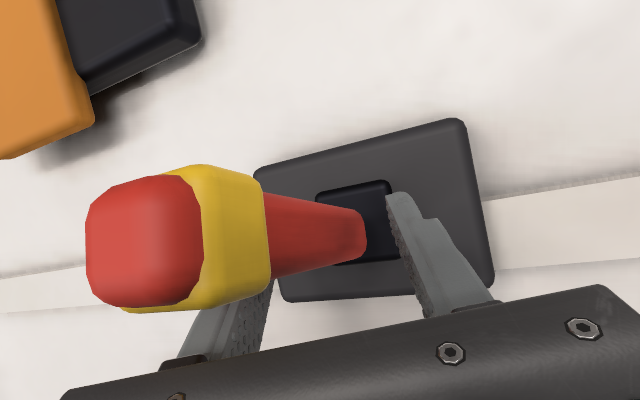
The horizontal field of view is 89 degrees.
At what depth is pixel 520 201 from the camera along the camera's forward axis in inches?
6.91

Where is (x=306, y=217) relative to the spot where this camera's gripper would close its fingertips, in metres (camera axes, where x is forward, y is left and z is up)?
(-0.047, 0.009, 0.008)

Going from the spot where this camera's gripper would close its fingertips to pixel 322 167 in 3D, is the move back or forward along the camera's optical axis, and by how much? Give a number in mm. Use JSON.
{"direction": "forward", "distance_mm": 51}

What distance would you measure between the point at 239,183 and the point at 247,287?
2.3cm

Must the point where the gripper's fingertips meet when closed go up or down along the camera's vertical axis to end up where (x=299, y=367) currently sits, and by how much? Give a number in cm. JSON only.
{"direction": "down", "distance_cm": 1.7}

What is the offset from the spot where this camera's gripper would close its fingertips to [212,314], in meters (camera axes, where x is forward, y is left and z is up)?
(-0.052, 0.038, -0.022)

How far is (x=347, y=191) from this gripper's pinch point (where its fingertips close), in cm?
4.8

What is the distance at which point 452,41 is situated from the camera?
18.9 cm

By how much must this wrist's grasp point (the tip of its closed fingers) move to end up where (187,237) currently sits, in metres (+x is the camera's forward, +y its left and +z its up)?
(-0.093, 0.029, 0.006)

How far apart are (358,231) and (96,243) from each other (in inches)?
4.40

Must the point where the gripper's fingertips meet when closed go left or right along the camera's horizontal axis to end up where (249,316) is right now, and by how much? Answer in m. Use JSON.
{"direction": "left", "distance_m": 0.028}

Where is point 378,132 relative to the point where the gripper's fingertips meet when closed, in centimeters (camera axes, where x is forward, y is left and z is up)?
(6.0, -3.4, 5.7)

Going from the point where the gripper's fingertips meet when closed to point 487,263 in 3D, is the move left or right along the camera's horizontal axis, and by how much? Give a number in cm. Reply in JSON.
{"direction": "right", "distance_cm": 8.8}

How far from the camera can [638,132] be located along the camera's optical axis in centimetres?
16.5

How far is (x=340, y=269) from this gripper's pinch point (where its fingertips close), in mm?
66

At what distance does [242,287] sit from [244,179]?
24mm

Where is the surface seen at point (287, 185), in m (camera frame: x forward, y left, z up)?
(0.214, 0.021, 0.010)

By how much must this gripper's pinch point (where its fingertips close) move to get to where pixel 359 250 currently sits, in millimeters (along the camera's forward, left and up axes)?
(2, -14, -11)

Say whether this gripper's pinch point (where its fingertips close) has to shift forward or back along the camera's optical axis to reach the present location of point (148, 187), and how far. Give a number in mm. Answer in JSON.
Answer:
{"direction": "back", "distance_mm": 93}

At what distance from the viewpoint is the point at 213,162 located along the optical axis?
0.862 ft
